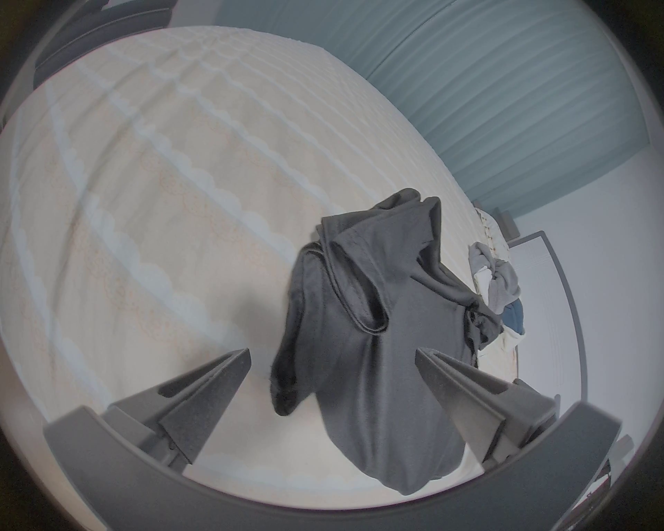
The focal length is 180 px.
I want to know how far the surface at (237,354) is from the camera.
80 mm.

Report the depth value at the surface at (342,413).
109 mm.

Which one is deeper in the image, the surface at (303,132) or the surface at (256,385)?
The surface at (303,132).

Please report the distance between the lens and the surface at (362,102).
409 mm.

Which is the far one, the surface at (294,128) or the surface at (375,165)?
The surface at (375,165).

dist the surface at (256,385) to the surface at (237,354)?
31 mm.

